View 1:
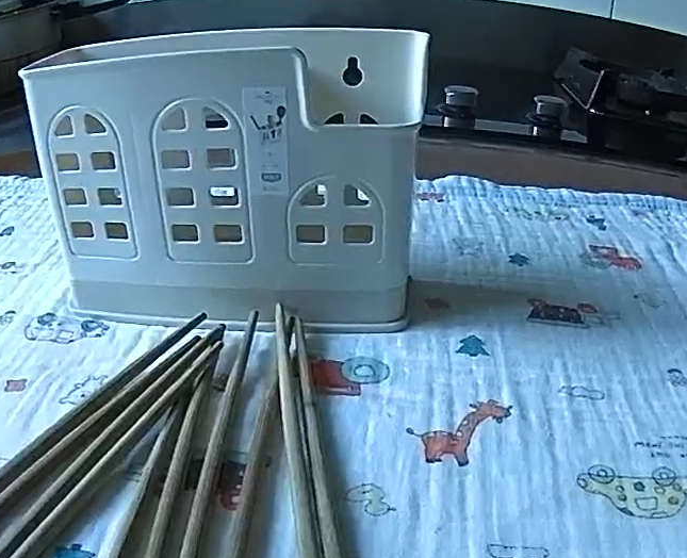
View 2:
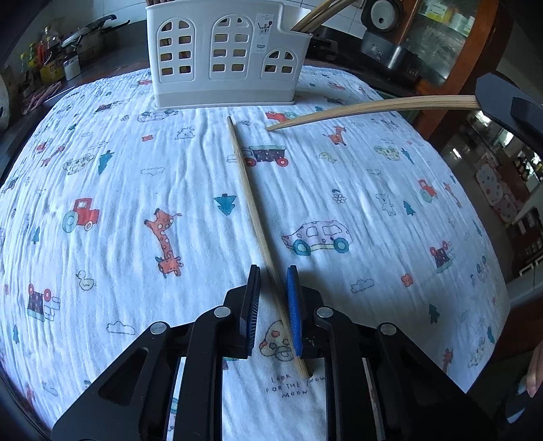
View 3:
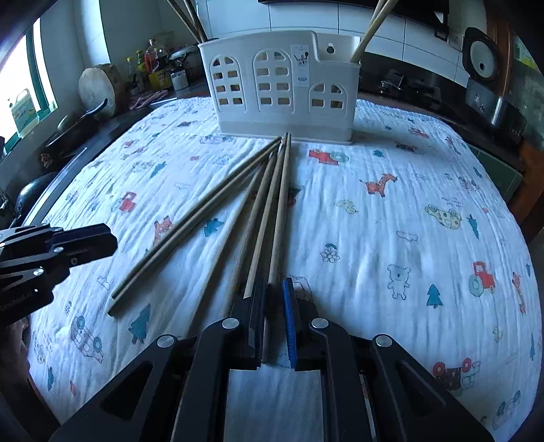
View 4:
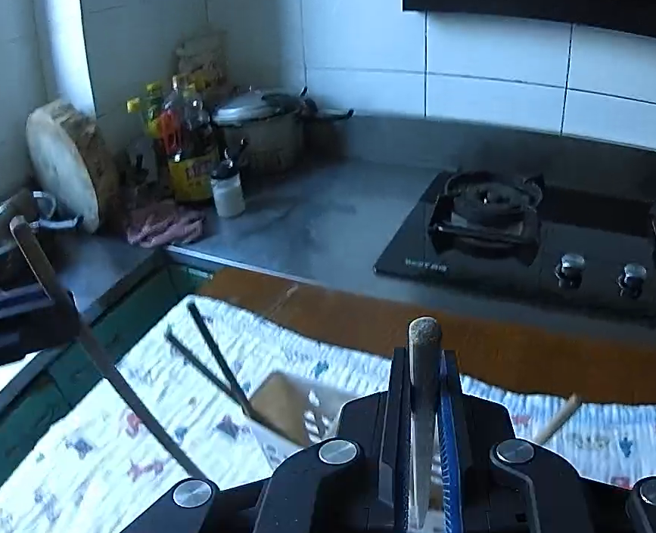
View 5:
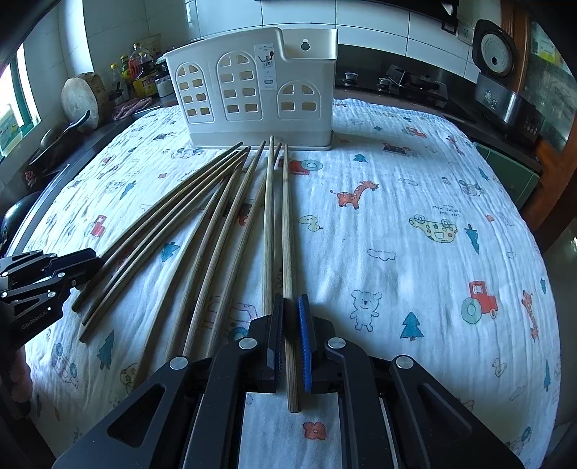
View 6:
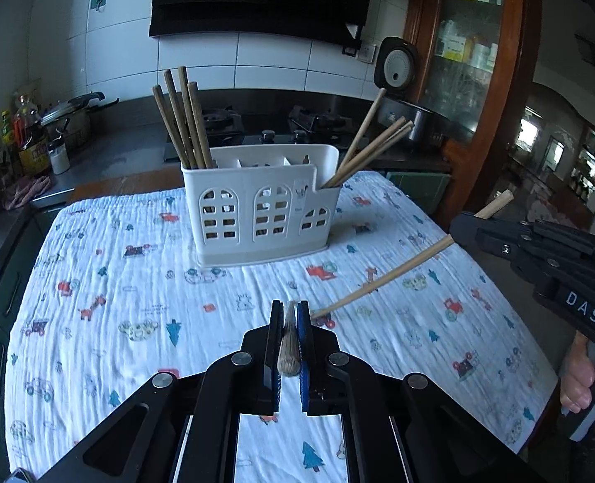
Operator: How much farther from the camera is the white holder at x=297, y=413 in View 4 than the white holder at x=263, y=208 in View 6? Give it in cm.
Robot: 10.7 cm.
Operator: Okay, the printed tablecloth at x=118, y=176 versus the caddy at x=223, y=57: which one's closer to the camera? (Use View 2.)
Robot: The printed tablecloth.
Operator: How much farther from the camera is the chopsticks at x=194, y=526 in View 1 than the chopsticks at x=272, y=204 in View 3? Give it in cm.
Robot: 4.2 cm.
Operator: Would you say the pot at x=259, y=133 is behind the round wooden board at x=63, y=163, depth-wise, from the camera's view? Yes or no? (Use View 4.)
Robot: Yes.
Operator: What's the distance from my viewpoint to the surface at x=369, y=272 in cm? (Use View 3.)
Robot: 13.0 cm.
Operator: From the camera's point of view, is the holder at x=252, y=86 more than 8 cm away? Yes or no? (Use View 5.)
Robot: Yes.
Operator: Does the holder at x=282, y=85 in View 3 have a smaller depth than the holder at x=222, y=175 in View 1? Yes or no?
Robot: Yes.
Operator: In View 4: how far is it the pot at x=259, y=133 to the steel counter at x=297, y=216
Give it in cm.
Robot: 25.2 cm.
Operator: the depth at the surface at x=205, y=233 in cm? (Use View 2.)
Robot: 13.6 cm.
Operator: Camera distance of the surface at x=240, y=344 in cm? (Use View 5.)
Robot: 7.7 cm.
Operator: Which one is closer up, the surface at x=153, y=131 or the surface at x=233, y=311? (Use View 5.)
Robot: The surface at x=233, y=311.
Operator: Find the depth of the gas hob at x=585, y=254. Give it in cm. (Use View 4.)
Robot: 73.1 cm.
